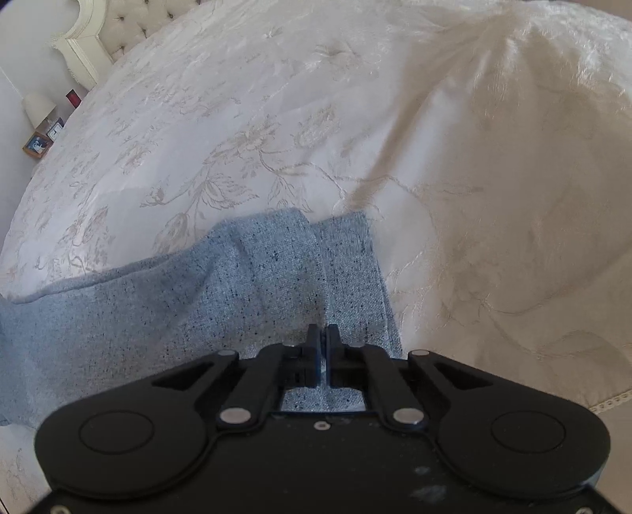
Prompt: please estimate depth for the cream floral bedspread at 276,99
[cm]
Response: about 31.4 cm

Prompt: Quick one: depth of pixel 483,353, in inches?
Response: about 5.8 in

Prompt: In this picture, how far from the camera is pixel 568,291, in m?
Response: about 0.134 m

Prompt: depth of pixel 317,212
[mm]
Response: about 217 mm

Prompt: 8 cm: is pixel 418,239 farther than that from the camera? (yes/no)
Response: yes

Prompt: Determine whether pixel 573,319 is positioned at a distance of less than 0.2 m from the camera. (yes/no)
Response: yes

